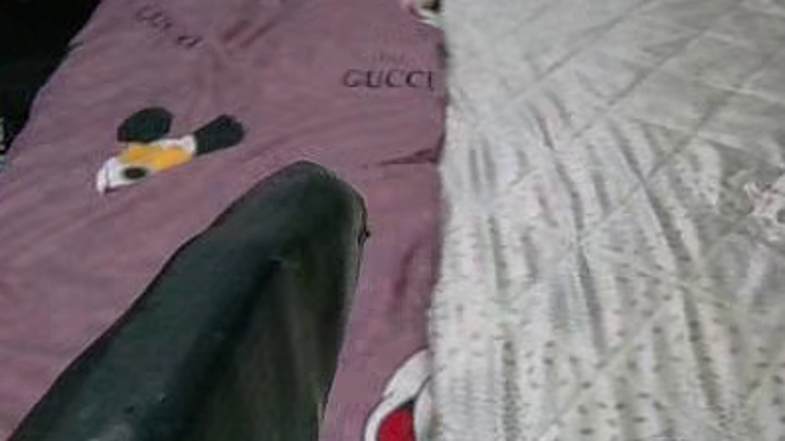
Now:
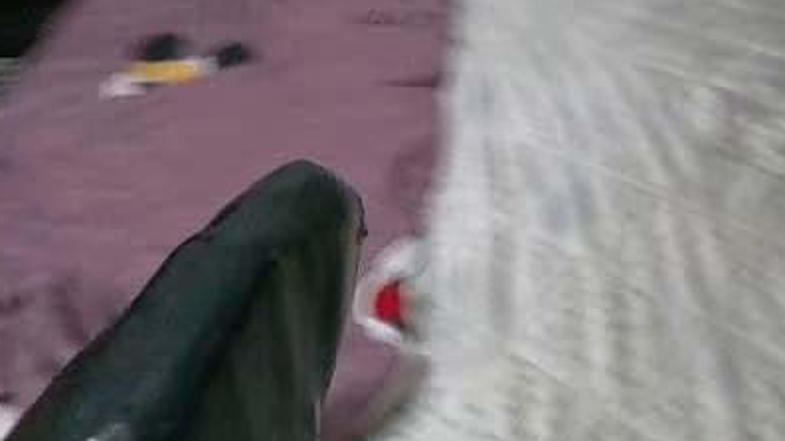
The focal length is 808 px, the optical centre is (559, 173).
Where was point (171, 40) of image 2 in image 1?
[157, 116]
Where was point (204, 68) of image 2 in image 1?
[194, 149]
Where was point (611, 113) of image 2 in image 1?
[612, 181]
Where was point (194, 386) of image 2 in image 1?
on the gripper
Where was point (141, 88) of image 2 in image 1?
[131, 177]
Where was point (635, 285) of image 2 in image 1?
[646, 392]
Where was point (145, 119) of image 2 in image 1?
[136, 217]
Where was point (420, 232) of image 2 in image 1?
[427, 342]
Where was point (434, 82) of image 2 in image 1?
[432, 154]
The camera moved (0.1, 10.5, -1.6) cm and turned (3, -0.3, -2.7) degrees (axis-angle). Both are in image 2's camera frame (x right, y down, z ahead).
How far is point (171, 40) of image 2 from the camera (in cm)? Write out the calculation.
Same point in image 1: (157, 116)
Lens distortion: small
Without the rotation = (157, 116) rotated by (-3, 0.3, 2.7) degrees = (166, 140)
Shift in y = 140 - 40 = 100 px
Pixels from centre = 140 - 173 = -33 px
Depth = (focal length × move down - pixels from centre × move ahead) / shift = (808 × 10.5 - (-33) × (-1.6)) / 100 = (8484 - 52.8) / 100 = 8431.2 / 100 = 84.3 cm
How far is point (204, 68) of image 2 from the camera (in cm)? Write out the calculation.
Same point in image 1: (194, 149)
Lens distortion: small
Without the rotation = (194, 149) rotated by (-3, 0.3, 2.7) degrees = (200, 174)
Shift in y = 174 - 68 = 106 px
Pixels from centre = 174 - 173 = 1 px
Depth = (focal length × move down - pixels from centre × move ahead) / shift = (808 × 10.5 - 1 × (-1.6)) / 106 = (8484 - (-1.6)) / 106 = 8485.6 / 106 = 80.1 cm
